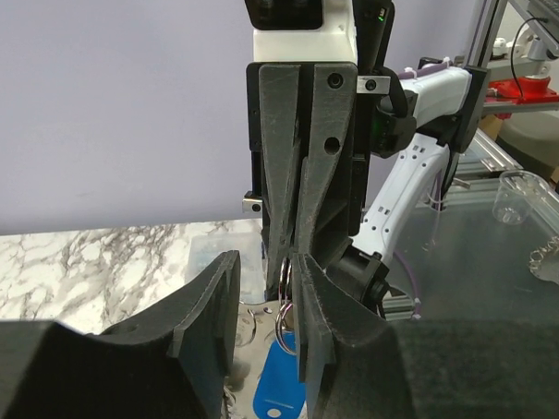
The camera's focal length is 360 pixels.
The distance from the surface at x=211, y=275 to the surface at x=487, y=307 is 64.2 cm.
The distance from the surface at x=461, y=11 to the surface at x=176, y=131 is 54.8 cm.
The distance from the surface at x=72, y=383 to the surface at x=219, y=269 is 8.3 cm.
The camera is separated from the surface at x=219, y=269 by 11.9 cm.
Relative to the camera, the surface at x=211, y=275 sits at a depth of 11.2 cm.
The depth of the surface at x=176, y=131 exceeds that of the surface at x=487, y=307 by 9.8 cm.
